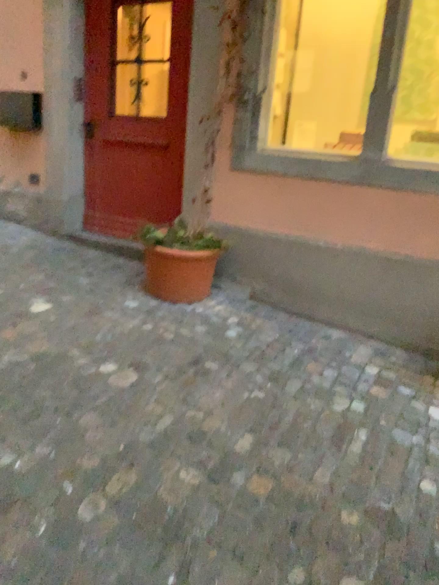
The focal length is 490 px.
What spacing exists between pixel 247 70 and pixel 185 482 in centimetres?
247

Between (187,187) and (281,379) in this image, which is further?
(187,187)

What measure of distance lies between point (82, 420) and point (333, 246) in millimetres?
1818

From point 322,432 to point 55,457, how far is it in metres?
1.06

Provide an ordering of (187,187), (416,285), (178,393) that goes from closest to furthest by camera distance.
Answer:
(178,393), (416,285), (187,187)

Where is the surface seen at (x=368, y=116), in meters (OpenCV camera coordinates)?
(0.87, -0.98, 2.84)

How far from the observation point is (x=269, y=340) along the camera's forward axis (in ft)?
9.18

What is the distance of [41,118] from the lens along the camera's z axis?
403 centimetres

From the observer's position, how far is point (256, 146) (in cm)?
318

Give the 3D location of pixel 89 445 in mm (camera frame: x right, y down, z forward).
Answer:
(-465, 574, 1758)

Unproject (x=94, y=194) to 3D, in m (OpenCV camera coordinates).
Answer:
(-1.05, -0.77, 4.12)

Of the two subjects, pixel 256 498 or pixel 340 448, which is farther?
pixel 340 448

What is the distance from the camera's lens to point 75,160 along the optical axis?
400 centimetres

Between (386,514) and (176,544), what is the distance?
0.73 meters

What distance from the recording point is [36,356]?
2.28 meters

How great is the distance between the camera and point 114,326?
106 inches

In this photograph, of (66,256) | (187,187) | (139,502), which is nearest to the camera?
(139,502)

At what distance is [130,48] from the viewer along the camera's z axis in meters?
4.64

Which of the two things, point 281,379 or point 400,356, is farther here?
point 400,356

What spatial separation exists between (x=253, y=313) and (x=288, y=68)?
1966 mm

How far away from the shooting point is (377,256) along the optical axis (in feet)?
9.40

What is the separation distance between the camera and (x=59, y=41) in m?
3.71

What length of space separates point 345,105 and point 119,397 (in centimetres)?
274
